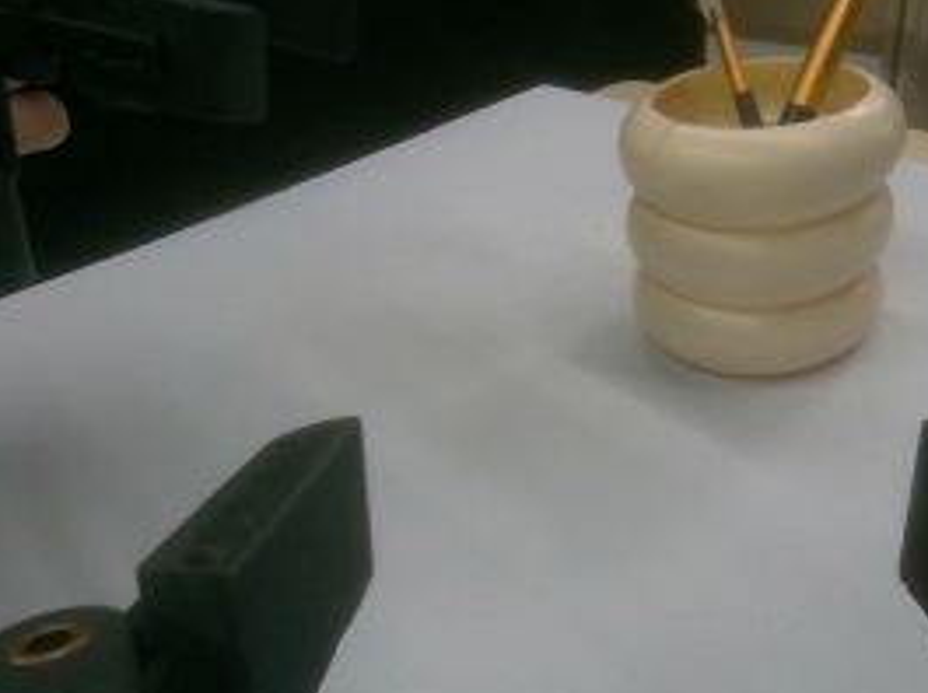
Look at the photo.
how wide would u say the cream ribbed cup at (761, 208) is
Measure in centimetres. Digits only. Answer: 9.6
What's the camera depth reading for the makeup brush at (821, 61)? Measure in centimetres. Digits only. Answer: 28.1
